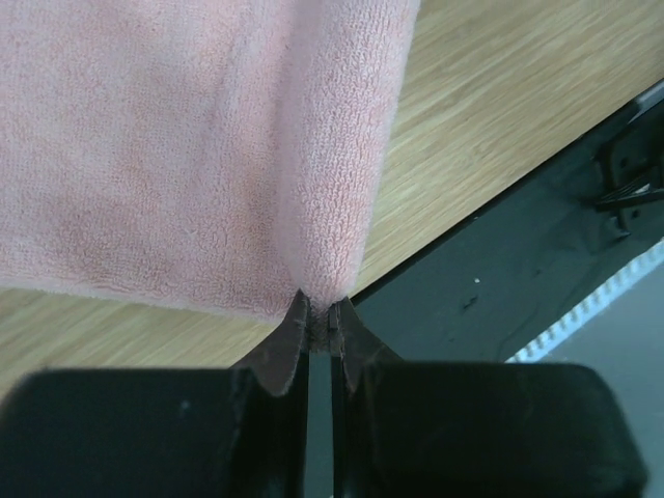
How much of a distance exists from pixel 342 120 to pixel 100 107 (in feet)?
0.313

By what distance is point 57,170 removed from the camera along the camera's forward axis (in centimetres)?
15.3

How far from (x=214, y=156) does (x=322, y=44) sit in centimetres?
6.1

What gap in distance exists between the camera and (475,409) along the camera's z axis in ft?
0.105

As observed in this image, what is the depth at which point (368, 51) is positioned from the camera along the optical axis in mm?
125

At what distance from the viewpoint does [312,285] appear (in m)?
0.136

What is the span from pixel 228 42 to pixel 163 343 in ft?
0.462

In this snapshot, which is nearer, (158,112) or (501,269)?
(158,112)

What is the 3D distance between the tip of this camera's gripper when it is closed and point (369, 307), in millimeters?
87

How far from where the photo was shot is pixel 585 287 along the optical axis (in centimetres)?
28.6

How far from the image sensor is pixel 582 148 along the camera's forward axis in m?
0.252

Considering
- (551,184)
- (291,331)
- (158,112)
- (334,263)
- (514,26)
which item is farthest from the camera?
(551,184)

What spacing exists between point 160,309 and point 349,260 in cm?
10.9

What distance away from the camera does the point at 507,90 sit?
0.225 metres

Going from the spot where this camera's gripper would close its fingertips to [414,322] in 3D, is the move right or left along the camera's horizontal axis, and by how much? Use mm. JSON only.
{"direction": "right", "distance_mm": 52}

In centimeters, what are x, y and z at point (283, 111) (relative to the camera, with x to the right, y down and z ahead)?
(-1.8, -5.1, 14.7)

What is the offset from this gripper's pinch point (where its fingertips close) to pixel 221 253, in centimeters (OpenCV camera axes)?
(-4.2, -1.7, 1.5)

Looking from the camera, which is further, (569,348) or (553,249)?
(569,348)

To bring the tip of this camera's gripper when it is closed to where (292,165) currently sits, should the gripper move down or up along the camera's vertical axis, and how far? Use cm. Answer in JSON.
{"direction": "up", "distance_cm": 4.8}

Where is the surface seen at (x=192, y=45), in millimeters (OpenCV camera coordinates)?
(-54, -79, 155)

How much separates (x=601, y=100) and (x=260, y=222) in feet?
0.753

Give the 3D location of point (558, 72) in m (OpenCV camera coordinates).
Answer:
(0.131, -0.104, 0.233)

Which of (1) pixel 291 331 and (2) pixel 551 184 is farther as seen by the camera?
(2) pixel 551 184

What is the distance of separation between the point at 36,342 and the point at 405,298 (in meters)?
0.185

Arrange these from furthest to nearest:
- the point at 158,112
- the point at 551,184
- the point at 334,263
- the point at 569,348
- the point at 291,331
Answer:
the point at 569,348 → the point at 551,184 → the point at 158,112 → the point at 334,263 → the point at 291,331

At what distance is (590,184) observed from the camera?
0.261 metres

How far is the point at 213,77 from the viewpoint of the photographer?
15.8 centimetres
